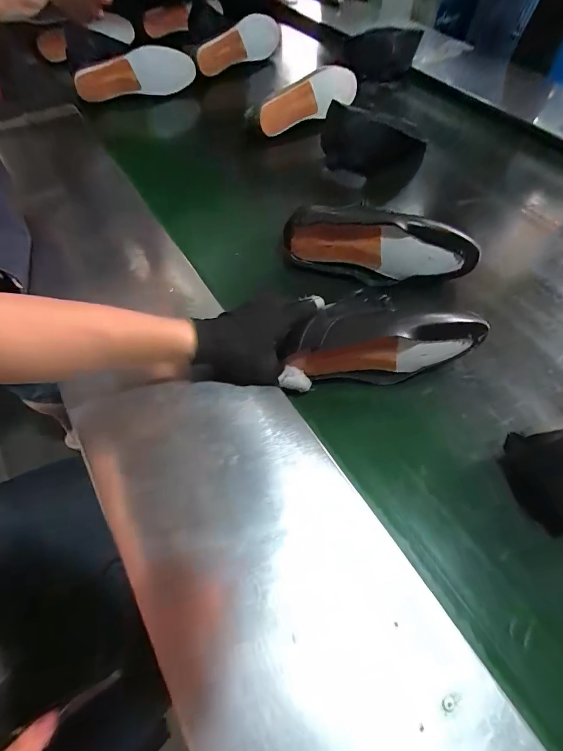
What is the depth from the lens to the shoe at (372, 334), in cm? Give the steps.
Edges: (288, 336), (480, 343)
Physical size parallel to the image plane ≈ 23.7 cm
Apparent size = √((480 − 288)² + (343 − 336)²) = 192 px
Focal length ≈ 360 px
Depth = focal length × physical size ÷ apparent size = 360 × 23.7 ÷ 192 = 44.4 cm
